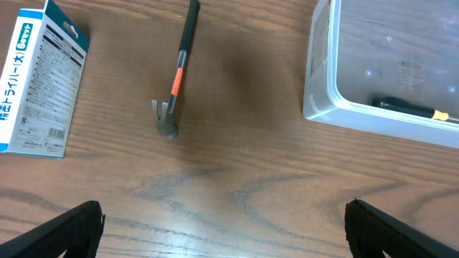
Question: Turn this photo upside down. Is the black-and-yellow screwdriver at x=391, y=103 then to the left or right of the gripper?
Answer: left

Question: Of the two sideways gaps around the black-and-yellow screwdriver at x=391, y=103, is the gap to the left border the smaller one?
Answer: no

